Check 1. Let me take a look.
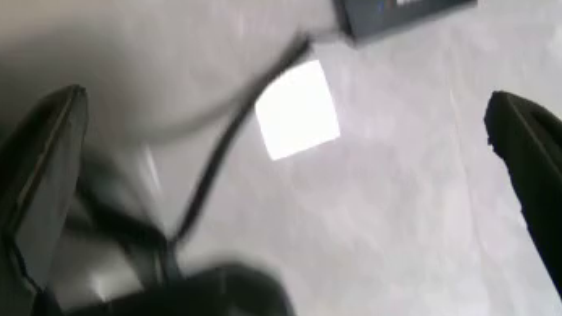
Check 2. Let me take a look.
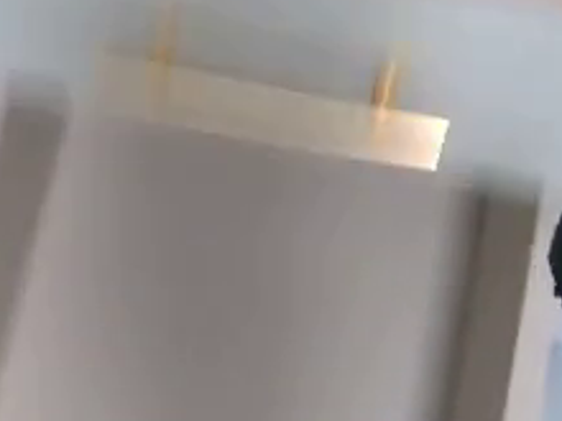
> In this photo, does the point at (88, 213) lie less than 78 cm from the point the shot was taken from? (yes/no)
yes
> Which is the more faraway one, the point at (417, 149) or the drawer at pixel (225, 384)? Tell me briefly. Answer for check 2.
I think the drawer at pixel (225, 384).
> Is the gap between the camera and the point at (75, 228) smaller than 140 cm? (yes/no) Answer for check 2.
yes
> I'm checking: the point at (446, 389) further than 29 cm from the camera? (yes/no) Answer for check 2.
yes
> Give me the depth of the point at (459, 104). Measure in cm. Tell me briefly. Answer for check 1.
It's roughly 86.8 cm from the lens.
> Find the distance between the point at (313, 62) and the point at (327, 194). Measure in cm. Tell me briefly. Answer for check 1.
I get 22.5 cm.
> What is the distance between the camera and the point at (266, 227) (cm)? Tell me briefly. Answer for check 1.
89.5 cm, roughly.
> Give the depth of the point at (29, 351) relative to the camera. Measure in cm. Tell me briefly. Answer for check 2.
Its depth is about 56.2 cm.
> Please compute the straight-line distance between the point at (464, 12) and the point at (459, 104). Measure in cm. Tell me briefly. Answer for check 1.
Best guess: 14.8 cm.
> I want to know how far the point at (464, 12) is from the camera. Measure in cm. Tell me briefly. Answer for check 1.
I'd estimate 81.8 cm.
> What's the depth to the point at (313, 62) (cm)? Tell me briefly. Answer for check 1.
It's about 80.4 cm away.
